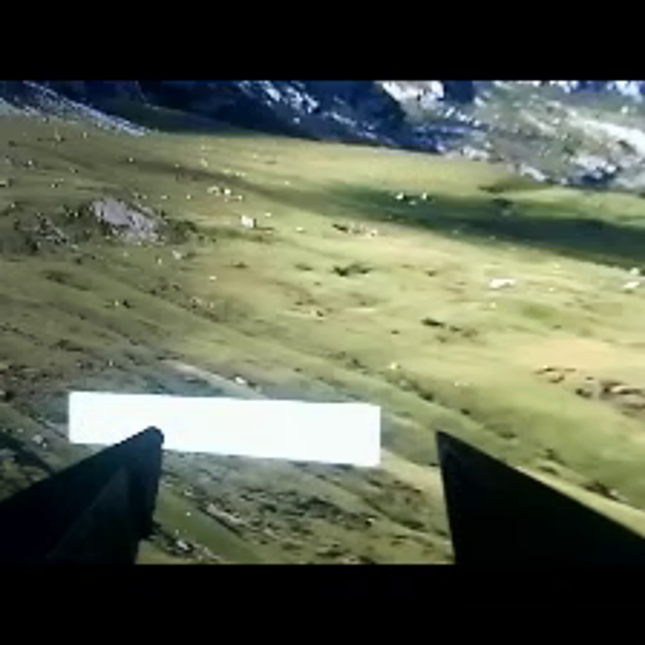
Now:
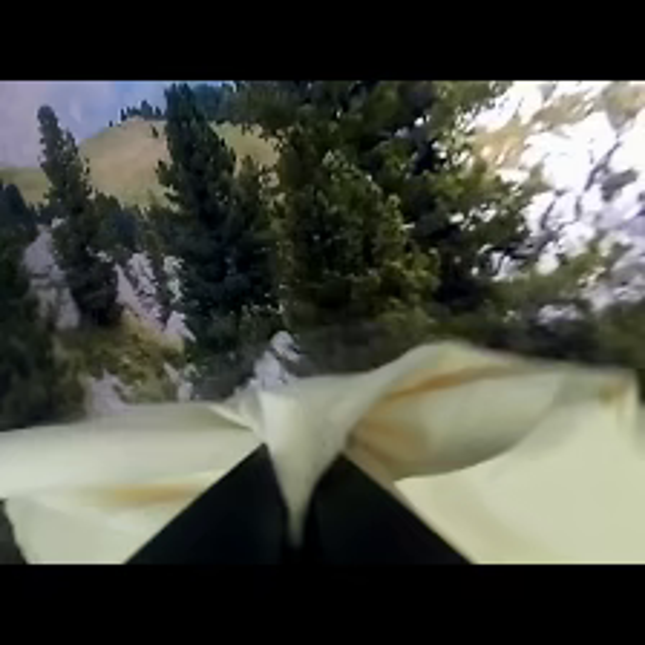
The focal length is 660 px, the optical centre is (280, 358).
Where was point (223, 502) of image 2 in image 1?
on the gripper
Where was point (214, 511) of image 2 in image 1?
on the gripper
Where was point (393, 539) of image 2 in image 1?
on the gripper
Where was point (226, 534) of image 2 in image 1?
on the gripper
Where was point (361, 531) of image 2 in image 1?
on the gripper
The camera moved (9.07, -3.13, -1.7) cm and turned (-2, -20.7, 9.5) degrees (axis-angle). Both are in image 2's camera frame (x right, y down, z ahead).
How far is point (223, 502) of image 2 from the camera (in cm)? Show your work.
In image 1: it moves with the camera, so can't triangulate
Depth by eye: about 11.7 cm
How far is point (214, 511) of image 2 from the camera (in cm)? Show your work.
In image 1: it moves with the camera, so can't triangulate
Depth by eye: about 11.3 cm
